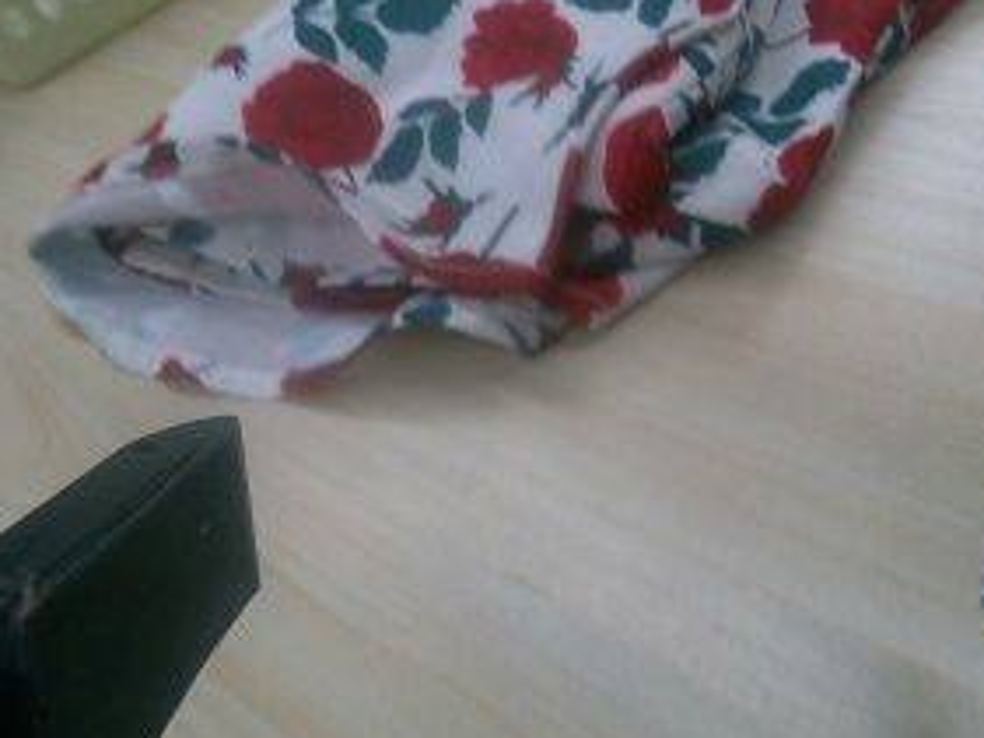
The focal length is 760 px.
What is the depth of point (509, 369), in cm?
16.7
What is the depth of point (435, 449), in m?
0.156
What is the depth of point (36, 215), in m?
0.241
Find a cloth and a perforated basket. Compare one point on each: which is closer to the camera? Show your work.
Cloth: pixel (470, 141), depth ≈ 17.5 cm
Perforated basket: pixel (8, 22), depth ≈ 28.4 cm
Compare the depths: 17.5 < 28.4
Closer to the camera: cloth
